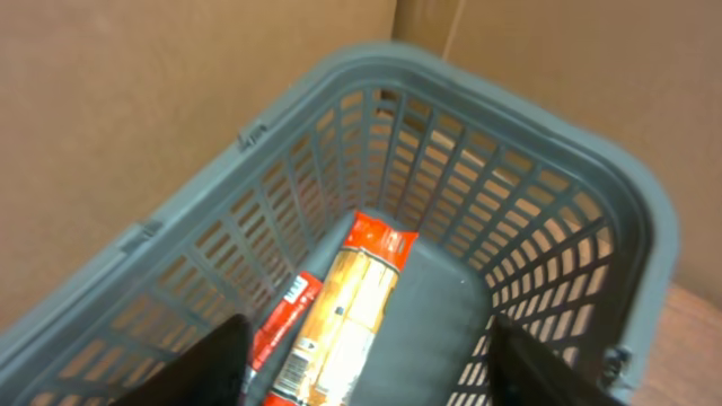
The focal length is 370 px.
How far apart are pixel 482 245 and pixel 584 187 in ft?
0.51

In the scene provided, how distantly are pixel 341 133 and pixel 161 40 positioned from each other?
175mm

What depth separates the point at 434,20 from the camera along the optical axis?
521mm

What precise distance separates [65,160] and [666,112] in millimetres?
572

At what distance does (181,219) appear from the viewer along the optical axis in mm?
261

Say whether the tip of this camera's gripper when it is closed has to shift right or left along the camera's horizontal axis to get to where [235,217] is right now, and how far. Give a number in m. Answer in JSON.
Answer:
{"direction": "left", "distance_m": 0.105}

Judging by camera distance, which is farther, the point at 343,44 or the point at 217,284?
the point at 343,44

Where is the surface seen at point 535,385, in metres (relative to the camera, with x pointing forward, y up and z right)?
(0.063, -0.032, 0.030)

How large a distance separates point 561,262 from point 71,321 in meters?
0.39

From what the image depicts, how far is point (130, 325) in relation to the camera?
268mm

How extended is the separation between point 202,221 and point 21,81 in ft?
0.43

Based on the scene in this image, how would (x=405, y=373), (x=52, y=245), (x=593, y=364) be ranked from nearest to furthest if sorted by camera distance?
1. (x=593, y=364)
2. (x=52, y=245)
3. (x=405, y=373)

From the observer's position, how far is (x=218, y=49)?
31.1 cm

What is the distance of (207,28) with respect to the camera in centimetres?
29.1

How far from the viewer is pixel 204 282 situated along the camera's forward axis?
31.5 centimetres

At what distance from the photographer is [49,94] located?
224 millimetres

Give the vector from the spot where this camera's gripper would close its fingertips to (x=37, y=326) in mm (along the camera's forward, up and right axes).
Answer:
(121, -39, -192)

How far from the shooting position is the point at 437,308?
1.534 ft

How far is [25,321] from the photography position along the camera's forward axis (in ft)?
0.71

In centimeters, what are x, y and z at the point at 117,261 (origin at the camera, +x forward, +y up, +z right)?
(24.0, -3.8, -16.2)

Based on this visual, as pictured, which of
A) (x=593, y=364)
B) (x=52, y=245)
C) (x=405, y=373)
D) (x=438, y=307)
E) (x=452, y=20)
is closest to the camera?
(x=593, y=364)

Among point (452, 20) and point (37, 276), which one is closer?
point (37, 276)

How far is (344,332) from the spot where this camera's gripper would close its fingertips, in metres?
0.34

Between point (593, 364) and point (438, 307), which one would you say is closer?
point (593, 364)

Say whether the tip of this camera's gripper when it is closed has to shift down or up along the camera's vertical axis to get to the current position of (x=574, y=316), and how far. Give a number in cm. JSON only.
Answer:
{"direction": "down", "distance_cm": 5.5}

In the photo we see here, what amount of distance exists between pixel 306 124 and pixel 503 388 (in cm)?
28.2

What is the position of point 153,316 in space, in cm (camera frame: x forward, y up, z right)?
(28.4, -8.8, -16.3)
